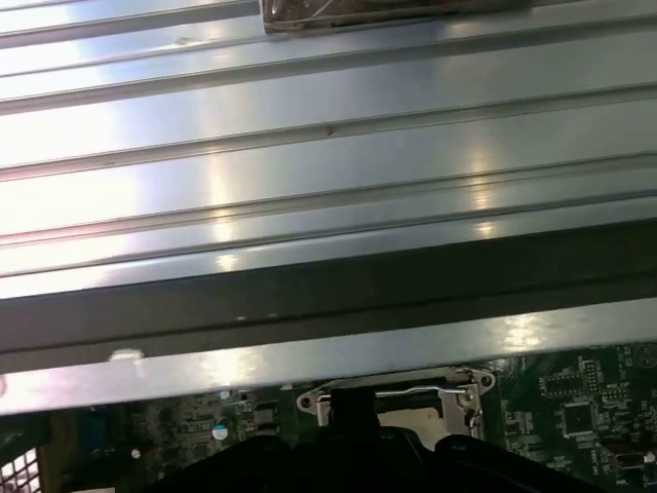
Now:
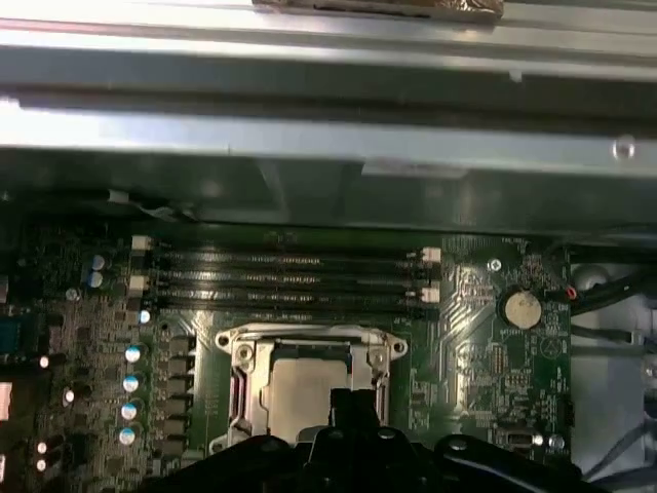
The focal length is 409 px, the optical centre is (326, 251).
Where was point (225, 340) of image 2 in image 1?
[307, 401]
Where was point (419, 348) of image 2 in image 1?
[506, 380]
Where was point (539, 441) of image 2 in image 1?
[651, 459]
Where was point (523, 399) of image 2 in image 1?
[623, 413]
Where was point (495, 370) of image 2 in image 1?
[590, 388]
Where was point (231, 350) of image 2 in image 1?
[316, 411]
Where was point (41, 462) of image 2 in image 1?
out of view
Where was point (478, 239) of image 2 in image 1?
hidden
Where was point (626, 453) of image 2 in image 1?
out of view
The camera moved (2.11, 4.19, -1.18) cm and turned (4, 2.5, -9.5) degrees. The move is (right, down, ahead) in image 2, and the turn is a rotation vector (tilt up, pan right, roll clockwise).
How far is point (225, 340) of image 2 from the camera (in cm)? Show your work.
Same point in image 1: (307, 401)
Lens distortion: small
Without the rotation = (307, 401) rotated by (-4, -2.5, 9.5) degrees = (261, 428)
Disparity in y = 428 - 340 = 88 px
Pixels from centre = 428 - 251 = 177 px
Depth = (focal length · move down - pixels from centre · move ahead) / disparity = (409 · 4.19 - 177 · (-1.18)) / 88 = (1713.71 - (-208.86)) / 88 = 1922.57 / 88 = 21.8 cm
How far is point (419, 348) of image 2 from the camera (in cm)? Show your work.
Same point in image 1: (506, 380)
Lens distortion: small
Without the rotation = (506, 380) rotated by (-4, -2.5, 9.5) degrees = (464, 437)
Disparity in y = 437 - 348 = 89 px
Pixels from centre = 437 - 251 = 186 px
Depth = (focal length · move down - pixels from centre · move ahead) / disparity = (409 · 4.19 - 186 · (-1.18)) / 89 = (1713.71 - (-219.48)) / 89 = 1933.19 / 89 = 21.7 cm
